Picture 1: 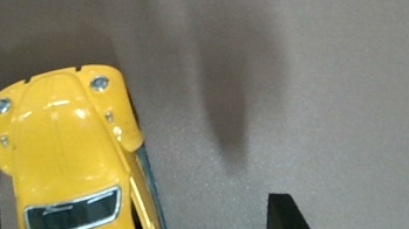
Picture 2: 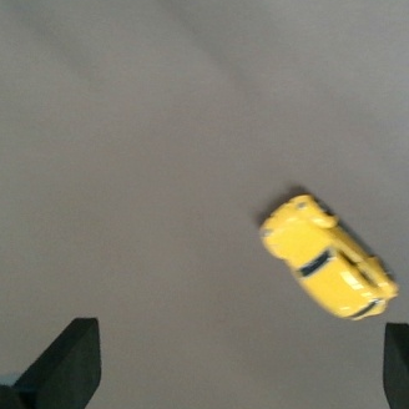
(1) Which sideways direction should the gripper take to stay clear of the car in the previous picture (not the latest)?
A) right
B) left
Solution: A
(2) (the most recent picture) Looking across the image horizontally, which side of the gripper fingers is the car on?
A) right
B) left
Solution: A
